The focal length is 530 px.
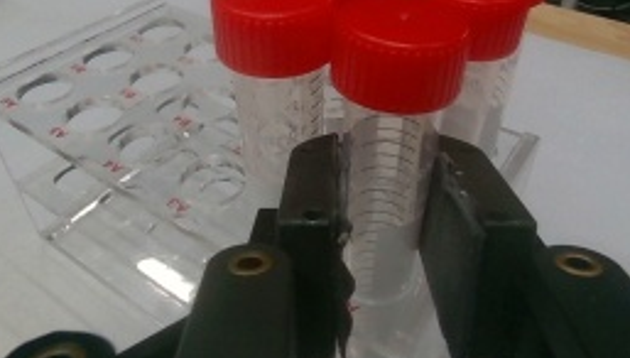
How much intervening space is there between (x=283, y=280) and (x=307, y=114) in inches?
0.99

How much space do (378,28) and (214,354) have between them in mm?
41

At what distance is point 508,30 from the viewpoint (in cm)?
8.8

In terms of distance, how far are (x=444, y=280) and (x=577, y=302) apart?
0.082 ft

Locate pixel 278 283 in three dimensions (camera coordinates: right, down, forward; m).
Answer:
(-0.004, 0.013, 0.067)

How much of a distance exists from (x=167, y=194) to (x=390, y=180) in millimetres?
74

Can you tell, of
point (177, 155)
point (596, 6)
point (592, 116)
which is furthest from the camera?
point (596, 6)

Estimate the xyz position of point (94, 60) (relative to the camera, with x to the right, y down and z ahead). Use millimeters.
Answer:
(-74, -40, 178)

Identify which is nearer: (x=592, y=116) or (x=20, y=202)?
(x=20, y=202)

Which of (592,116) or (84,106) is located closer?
(84,106)

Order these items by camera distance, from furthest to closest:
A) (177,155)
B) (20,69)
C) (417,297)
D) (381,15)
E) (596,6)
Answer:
1. (596,6)
2. (20,69)
3. (177,155)
4. (417,297)
5. (381,15)

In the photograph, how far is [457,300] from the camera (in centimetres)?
7.9

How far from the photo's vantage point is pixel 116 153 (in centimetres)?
14.5

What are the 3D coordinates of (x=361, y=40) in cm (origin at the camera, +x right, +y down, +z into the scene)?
(0.5, -1.6, 6.2)

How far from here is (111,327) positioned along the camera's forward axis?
186 millimetres

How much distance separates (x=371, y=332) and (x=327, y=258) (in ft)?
0.080

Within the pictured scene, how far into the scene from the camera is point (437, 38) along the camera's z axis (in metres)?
0.062

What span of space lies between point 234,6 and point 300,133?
0.86 inches

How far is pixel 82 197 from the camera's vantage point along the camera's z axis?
21.7cm

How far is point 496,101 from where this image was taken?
107mm

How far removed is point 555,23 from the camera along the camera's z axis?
0.390 metres

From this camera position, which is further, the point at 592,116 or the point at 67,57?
the point at 592,116

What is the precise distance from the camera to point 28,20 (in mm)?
353
